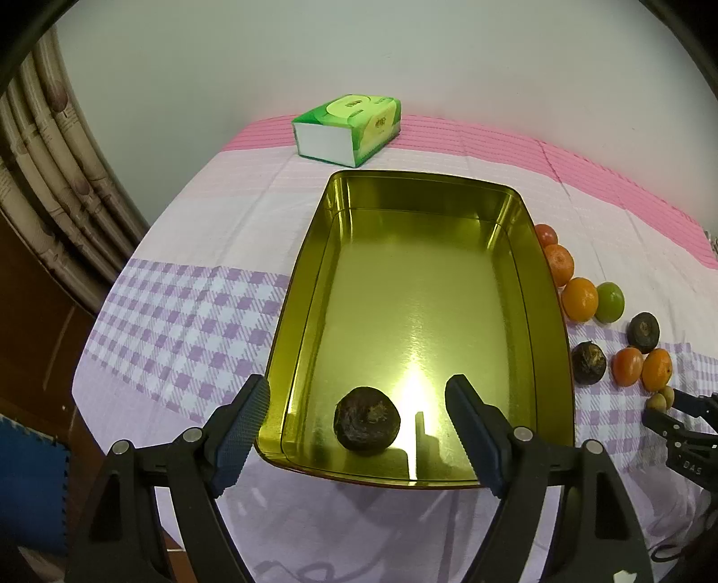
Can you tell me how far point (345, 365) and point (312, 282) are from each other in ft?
0.220

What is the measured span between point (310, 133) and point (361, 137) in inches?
2.67

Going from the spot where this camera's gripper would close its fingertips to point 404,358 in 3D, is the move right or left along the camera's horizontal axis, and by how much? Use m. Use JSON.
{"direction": "right", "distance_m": 0.033}

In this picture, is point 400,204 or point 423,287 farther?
point 400,204

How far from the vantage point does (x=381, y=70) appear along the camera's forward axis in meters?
0.346

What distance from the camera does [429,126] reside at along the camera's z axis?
1.256 ft

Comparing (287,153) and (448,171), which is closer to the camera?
(448,171)

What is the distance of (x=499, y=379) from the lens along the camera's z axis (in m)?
0.172

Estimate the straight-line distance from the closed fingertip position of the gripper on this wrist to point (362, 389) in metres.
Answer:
0.030

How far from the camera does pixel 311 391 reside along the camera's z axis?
0.178m

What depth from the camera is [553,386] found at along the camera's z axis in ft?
0.461

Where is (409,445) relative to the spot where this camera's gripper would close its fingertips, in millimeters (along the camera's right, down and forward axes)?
(33, 53, 25)

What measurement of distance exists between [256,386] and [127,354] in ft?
0.717

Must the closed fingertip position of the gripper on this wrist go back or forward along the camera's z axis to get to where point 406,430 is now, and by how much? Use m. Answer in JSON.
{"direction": "forward", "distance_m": 0.030}

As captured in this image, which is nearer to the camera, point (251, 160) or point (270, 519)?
point (270, 519)

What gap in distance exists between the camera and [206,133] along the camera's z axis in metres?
0.497

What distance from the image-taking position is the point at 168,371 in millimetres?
190

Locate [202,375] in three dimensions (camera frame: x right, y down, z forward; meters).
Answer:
(-0.121, 0.054, 0.188)

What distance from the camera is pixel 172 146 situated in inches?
20.78

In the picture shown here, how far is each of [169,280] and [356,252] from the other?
197 millimetres

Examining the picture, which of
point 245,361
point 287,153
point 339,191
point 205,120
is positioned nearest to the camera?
point 245,361

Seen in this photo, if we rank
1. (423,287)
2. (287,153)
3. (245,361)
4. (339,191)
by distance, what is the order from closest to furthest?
(245,361), (423,287), (339,191), (287,153)

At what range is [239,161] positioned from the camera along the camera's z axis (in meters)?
0.358

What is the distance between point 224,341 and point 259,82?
0.508 meters

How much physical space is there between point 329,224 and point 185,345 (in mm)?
164

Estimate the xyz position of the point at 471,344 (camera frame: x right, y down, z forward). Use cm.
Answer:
(8.2, 2.8, 18.7)

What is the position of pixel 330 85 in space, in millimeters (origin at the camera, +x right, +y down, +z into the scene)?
(-50, -401, 385)
